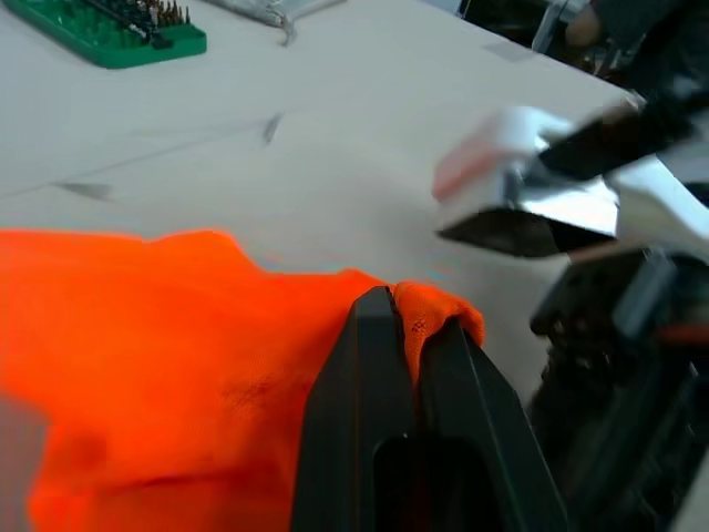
| the spot at column 613, row 173 z-depth (cm) | 13 |
| farther of the spot at column 407, row 336 and the spot at column 598, row 317 | spot at column 598, row 317 |
| the spot at column 473, row 369 camera distance (cm) | 7 |
